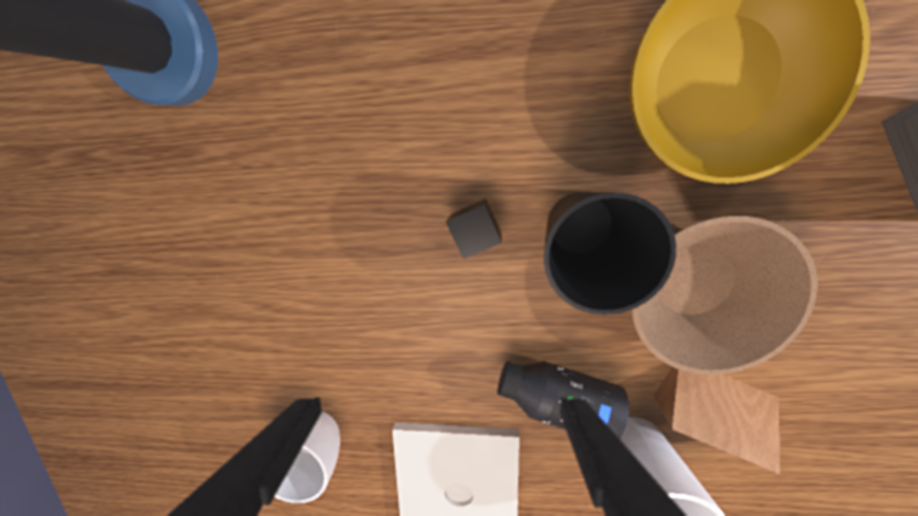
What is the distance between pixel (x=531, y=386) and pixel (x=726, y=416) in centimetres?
16.8

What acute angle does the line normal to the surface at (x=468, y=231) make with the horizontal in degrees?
90

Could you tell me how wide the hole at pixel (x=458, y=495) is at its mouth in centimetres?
3.0

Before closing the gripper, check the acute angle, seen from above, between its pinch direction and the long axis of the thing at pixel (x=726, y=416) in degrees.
23

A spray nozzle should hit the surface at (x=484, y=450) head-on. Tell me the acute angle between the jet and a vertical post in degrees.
0

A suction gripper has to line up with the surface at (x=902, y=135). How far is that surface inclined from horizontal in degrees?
90

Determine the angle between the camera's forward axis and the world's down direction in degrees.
18

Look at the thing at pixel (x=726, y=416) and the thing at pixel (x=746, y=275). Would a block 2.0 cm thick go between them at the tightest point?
Yes

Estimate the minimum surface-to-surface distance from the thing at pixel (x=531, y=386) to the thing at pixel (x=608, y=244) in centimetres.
8.9

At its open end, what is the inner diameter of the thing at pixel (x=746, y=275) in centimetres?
11.5

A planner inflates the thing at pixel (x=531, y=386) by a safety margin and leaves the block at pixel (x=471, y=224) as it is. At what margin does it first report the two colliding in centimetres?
10.3

